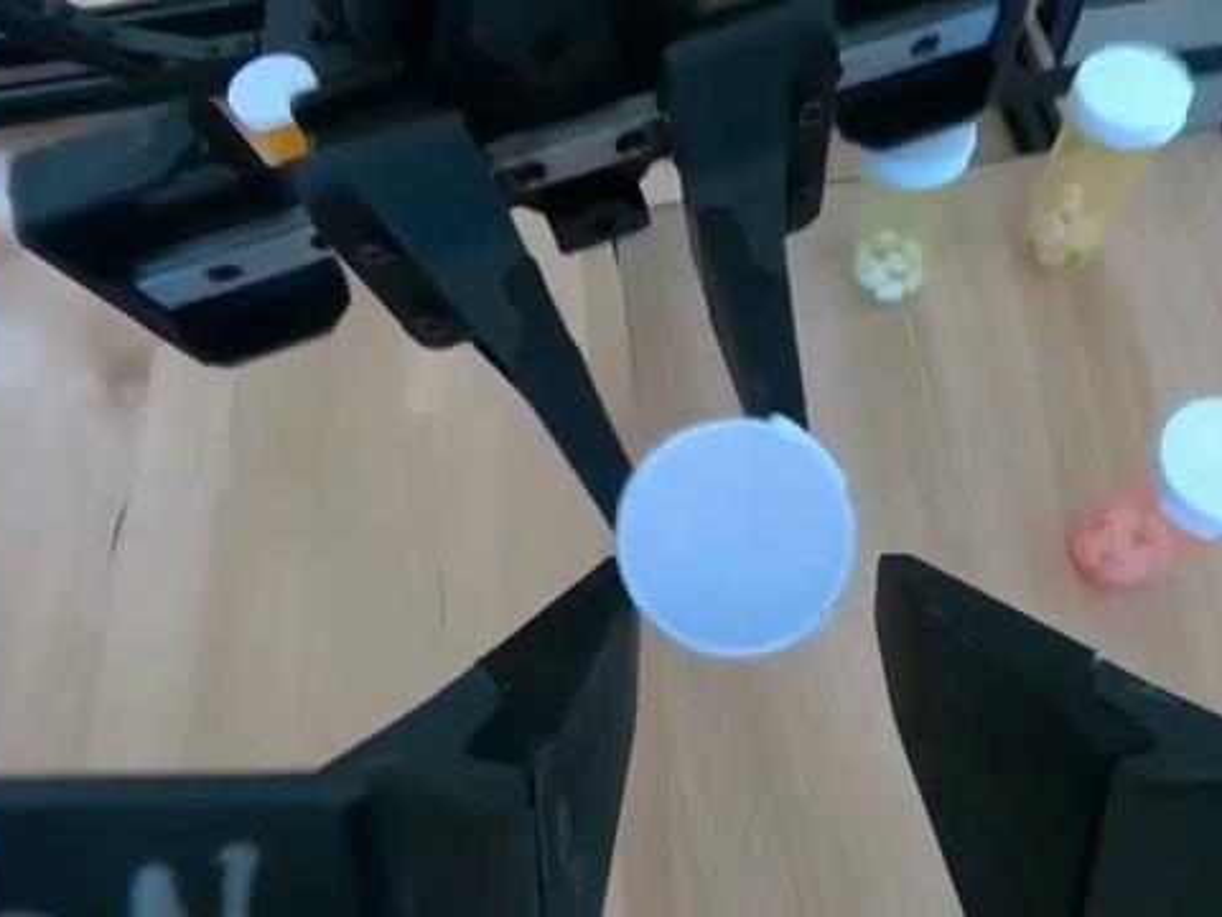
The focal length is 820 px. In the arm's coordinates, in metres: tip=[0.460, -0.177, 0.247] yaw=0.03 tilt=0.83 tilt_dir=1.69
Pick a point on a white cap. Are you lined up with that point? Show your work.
White cap: pixel (734, 526)
Spot straight below the gripper: (768, 597)
Error right in the picture: about -0.003 m
Error up in the picture: about -0.001 m
Picture right, in the arm's axes = (cos(yaw), sin(yaw)) = (cos(0.03), sin(0.03)) = (1.000, 0.030)
Picture up, in the arm's axes = (-sin(yaw), cos(yaw)) = (-0.030, 1.000)
Move = error right * picture right + error up * picture up = -0.003 * (1.000, 0.030) + (-0.001) * (-0.030, 1.000) = (-0.003, -0.001) m
New position = tip + move = (0.460, -0.177) + (-0.003, -0.001) = (0.457, -0.178) m
Length of the move = sqrt((-0.003)^2 + (-0.001)^2) = 0.003 m
Lined up (within 0.02 m)? 0.003 < 0.02, so yes
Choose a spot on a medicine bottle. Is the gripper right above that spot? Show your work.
Medicine bottle: pixel (1220, 487)
Spot straight below the gripper: (768, 597)
Error right in the picture: about 0.086 m
Error up in the picture: about 0.031 m
Picture right, in the arm's axes = (cos(yaw), sin(yaw)) = (cos(0.03), sin(0.03)) = (1.000, 0.030)
Picture up, in the arm's axes = (-sin(yaw), cos(yaw)) = (-0.030, 1.000)
Move = error right * picture right + error up * picture up = 0.086 * (1.000, 0.030) + 0.031 * (-0.030, 1.000) = (0.085, 0.034) m
New position = tip + move = (0.460, -0.177) + (0.085, 0.034) = (0.545, -0.143) m
Length of the move = sqrt(0.085^2 + 0.034^2) = 0.092 m
Lined up (within 0.02 m)? 0.092 >= 0.02, so no
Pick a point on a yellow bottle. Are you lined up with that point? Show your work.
Yellow bottle: pixel (915, 169)
Spot straight below the gripper: (768, 597)
Error right in the picture: about 0.038 m
Error up in the picture: about 0.116 m
Picture right, in the arm's axes = (cos(yaw), sin(yaw)) = (cos(0.03), sin(0.03)) = (1.000, 0.030)
Picture up, in the arm's axes = (-sin(yaw), cos(yaw)) = (-0.030, 1.000)
Move = error right * picture right + error up * picture up = 0.038 * (1.000, 0.030) + 0.116 * (-0.030, 1.000) = (0.035, 0.117) m
New position = tip + move = (0.460, -0.177) + (0.035, 0.117) = (0.495, -0.060) m
Length of the move = sqrt(0.035^2 + 0.117^2) = 0.122 m
Lined up (within 0.02 m)? 0.122 >= 0.02, so no
